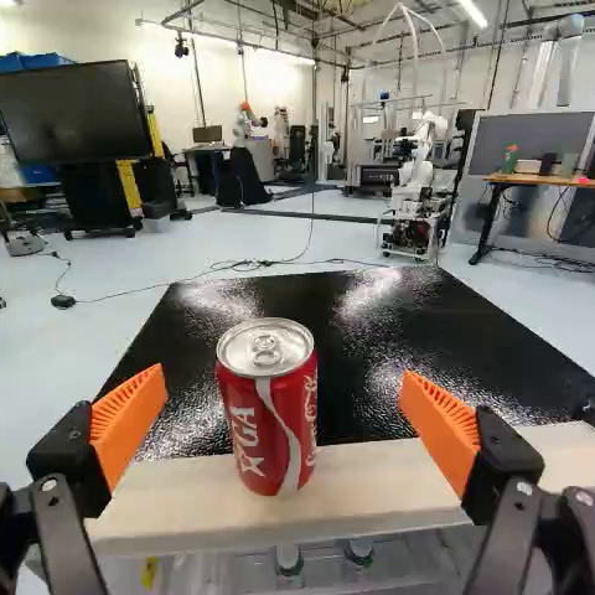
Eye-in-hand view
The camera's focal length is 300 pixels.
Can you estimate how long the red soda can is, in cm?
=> about 11.4 centimeters
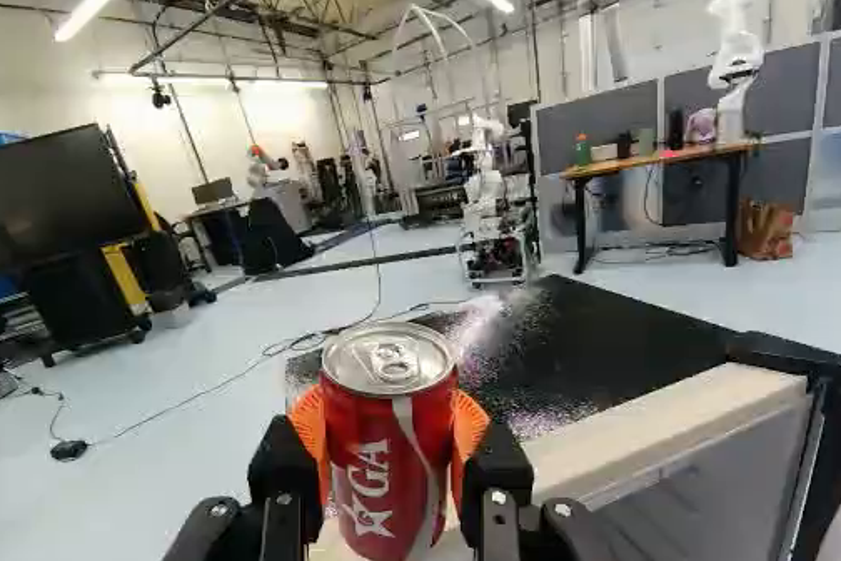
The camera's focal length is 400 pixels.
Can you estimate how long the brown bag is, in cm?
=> about 35.7 centimeters
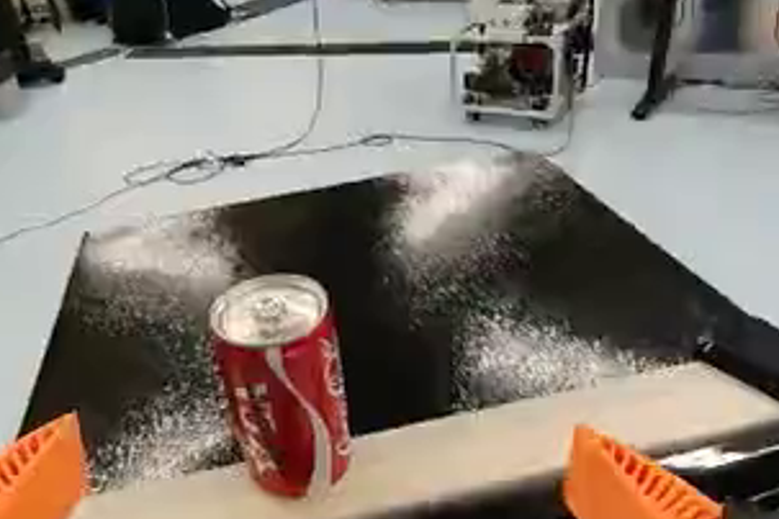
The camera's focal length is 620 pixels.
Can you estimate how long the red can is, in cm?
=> about 11.4 centimeters
